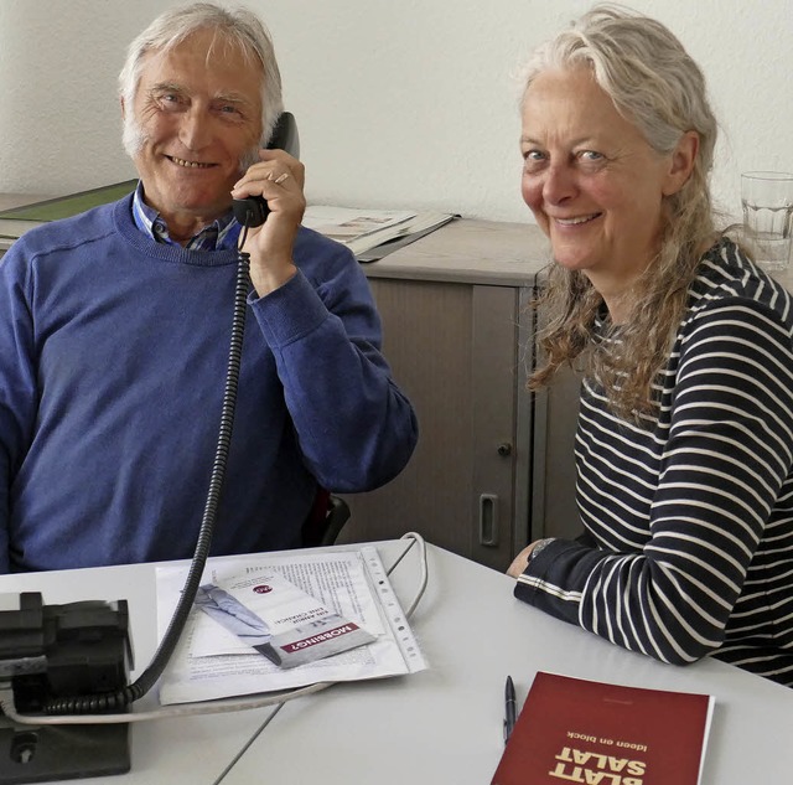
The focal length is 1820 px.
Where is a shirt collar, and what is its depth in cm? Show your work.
Position in the image: (198, 241)
Edges: (133, 213), (236, 241)
Size in the image = √((236 − 133)² + (241 − 213)²) = 107 px
Real size ≈ 12.9 cm
Depth = focal length × real size / size in the image = 1820 × 12.9 / 107 = 219.4 cm
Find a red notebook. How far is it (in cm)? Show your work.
Position in the image: (606, 736)
Edges: (509, 738), (705, 733)
Size in the image = √((705 − 509)² + (738 − 733)²) = 196 px
Real size ≈ 16.8 cm
Depth = focal length × real size / size in the image = 1820 × 16.8 / 196 = 156.0 cm
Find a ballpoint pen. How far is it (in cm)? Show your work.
Position in the image: (509, 708)
Edges: (504, 743), (511, 676)
Size in the image = √((511 − 504)² + (743 − 676)²) = 67 px
Real size ≈ 5.9 cm
Depth = focal length × real size / size in the image = 1820 × 5.9 / 67 = 160.3 cm
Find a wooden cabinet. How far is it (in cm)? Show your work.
Position in the image: (462, 391)
Edges: (457, 552), (465, 220)
Size in the image = √((465 − 457)² + (552 − 220)²) = 332 px
Real size ≈ 48.7 cm
Depth = focal length × real size / size in the image = 1820 × 48.7 / 332 = 267.0 cm
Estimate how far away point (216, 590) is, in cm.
179.0
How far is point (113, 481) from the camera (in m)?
2.092
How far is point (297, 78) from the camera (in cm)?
308.1
